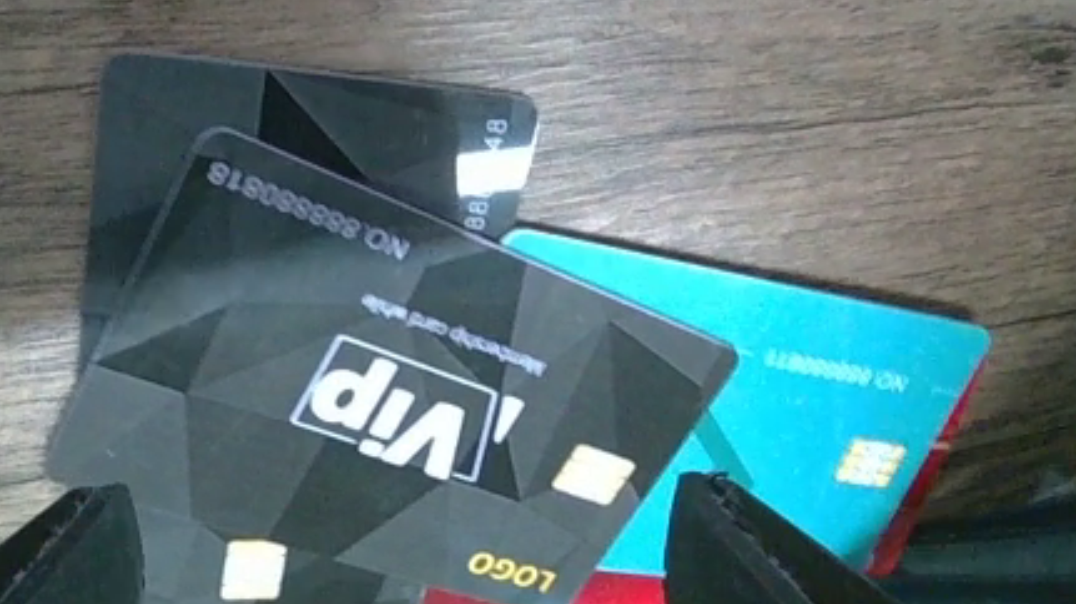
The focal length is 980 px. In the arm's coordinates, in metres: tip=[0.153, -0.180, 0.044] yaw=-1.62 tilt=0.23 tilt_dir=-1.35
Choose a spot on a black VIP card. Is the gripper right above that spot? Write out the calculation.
Black VIP card: at (335, 375)
Spot straight below the gripper: (337, 337)
Error right in the picture ≈ 0.000 m
Error up in the picture ≈ -0.006 m
Picture right, in the arm's axes = (cos(yaw), sin(yaw)) = (cos(-1.62), sin(-1.62)) = (-0.049, -0.999)
Picture up, in the arm's axes = (-sin(yaw), cos(yaw)) = (0.999, -0.049)
Move = error right × picture right + error up × picture up = 0.000 × (-0.049, -0.999) + (-0.006) × (0.999, -0.049) = (-0.006, 0.000) m
Target = tip + move = (0.153, -0.180) + (-0.006, 0.000) = (0.147, -0.180) m
Length of the move = √((-0.006)² + 0.000²) = 0.006 m
Lined up (within 0.02 m)? 0.006 < 0.02, so yes
